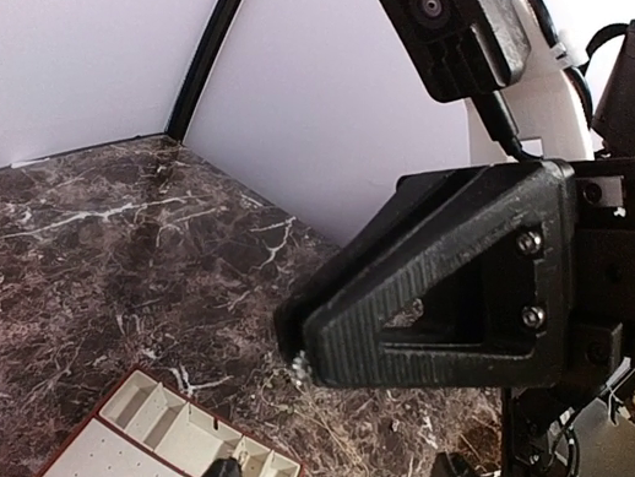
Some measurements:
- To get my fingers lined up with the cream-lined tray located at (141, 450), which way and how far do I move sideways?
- 130 mm to the left
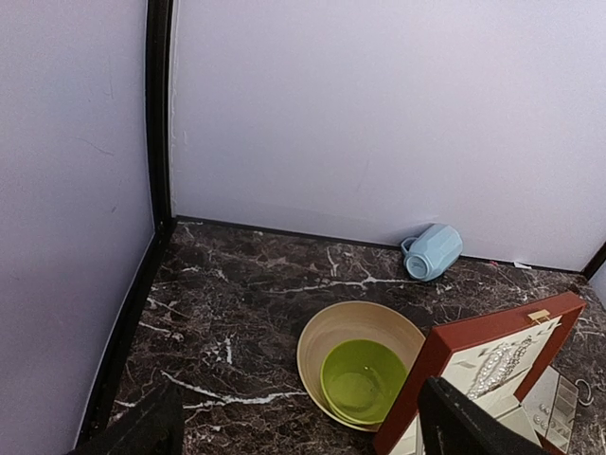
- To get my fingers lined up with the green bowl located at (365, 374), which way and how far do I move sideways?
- 87 mm to the right
